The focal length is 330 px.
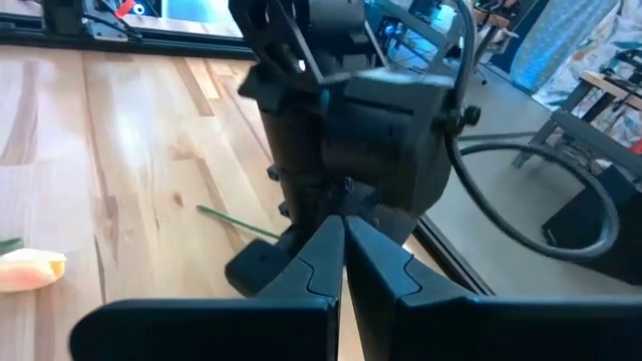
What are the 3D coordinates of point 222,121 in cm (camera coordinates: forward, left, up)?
(51.0, 15.1, 8.7)

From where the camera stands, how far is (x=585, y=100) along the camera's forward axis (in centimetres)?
256.1

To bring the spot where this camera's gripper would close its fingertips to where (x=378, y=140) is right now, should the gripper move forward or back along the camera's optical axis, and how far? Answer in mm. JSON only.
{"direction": "forward", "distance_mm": 58}

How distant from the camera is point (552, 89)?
4.246 metres

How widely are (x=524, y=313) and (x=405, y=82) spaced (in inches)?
5.82

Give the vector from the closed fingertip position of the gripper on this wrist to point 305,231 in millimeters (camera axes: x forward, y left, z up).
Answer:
(154, 22, -25)

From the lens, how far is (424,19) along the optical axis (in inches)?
130.09

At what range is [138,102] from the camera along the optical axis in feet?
1.581

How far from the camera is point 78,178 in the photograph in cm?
35.4

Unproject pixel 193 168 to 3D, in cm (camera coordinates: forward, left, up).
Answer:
(41.8, 16.2, 1.1)

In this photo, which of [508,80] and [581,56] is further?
[508,80]

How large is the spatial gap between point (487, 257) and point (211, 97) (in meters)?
1.727

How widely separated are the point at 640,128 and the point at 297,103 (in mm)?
3530

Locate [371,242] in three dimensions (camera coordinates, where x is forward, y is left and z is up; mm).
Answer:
(83, -13, -17)

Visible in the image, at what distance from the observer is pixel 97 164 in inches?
14.77

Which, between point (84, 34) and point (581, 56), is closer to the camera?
point (84, 34)

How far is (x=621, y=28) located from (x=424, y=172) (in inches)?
202.44

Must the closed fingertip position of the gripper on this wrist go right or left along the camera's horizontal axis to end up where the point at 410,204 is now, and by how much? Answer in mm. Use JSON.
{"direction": "right", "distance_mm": 37}

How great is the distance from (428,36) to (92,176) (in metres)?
3.375

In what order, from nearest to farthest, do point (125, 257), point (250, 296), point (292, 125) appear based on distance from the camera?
point (292, 125) < point (250, 296) < point (125, 257)

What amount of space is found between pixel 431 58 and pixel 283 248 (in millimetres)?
3491

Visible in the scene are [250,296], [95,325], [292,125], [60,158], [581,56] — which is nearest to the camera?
[95,325]

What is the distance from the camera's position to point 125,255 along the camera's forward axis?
0.309 m

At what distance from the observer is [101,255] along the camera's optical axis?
0.990 feet

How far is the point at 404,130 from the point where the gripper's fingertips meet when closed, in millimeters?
73

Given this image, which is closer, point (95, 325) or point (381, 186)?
point (95, 325)

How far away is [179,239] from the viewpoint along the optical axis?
0.339 metres
